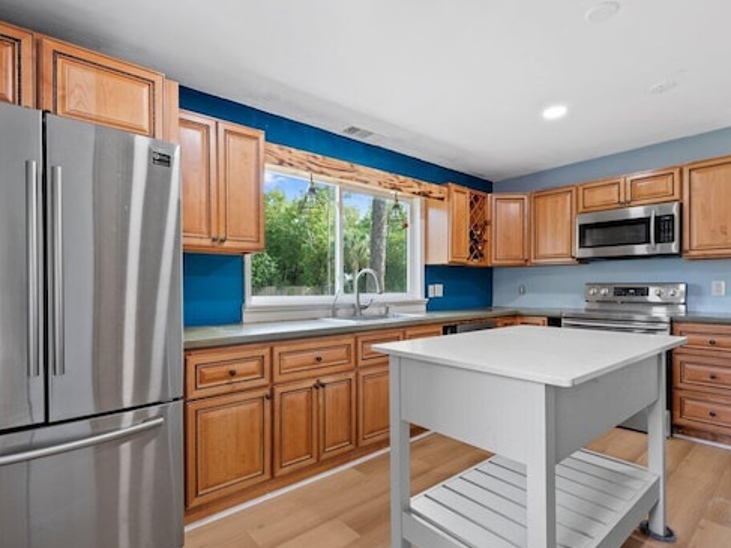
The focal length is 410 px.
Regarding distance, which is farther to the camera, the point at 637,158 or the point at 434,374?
the point at 637,158

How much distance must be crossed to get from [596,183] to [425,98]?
2.14 meters

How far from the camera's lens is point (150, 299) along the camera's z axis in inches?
65.3

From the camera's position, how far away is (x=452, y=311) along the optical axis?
13.8ft

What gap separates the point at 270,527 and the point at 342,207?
2.40 meters

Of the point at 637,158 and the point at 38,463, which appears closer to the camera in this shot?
the point at 38,463

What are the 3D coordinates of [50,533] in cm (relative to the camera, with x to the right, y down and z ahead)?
(-113, 93, 139)

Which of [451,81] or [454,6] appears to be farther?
[451,81]

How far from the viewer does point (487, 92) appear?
275 centimetres

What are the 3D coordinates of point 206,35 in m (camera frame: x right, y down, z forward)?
(-0.80, -1.20, 2.06)

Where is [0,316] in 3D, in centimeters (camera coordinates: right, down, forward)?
(-123, 14, 133)

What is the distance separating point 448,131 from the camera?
3.42 m

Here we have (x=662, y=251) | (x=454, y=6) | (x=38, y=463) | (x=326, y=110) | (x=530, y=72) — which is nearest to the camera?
(x=38, y=463)

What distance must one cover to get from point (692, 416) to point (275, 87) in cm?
381

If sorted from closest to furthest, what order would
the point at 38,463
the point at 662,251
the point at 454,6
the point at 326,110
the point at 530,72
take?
1. the point at 38,463
2. the point at 454,6
3. the point at 530,72
4. the point at 326,110
5. the point at 662,251

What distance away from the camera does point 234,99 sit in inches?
109

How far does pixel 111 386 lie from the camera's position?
1.55 m

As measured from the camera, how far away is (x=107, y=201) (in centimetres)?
157

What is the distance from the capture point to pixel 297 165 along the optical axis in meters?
3.06

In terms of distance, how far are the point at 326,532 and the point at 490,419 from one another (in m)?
1.16

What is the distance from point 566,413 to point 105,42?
8.83 feet

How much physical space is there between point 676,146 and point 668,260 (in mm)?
1002

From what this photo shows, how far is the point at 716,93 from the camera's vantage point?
2.83m
